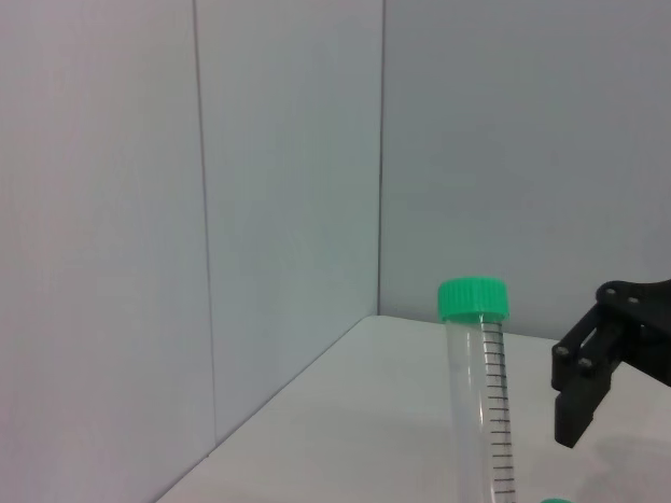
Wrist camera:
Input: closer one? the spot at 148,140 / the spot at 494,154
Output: Looking at the spot at 148,140 and the spot at 494,154, what sits nearer the lens is the spot at 148,140.
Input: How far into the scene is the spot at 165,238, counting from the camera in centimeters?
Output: The estimated depth of the spot at 165,238 from the camera is 47.7 centimetres.
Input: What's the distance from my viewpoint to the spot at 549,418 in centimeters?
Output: Relative to the camera, the spot at 549,418 sits at a depth of 62.8 centimetres.
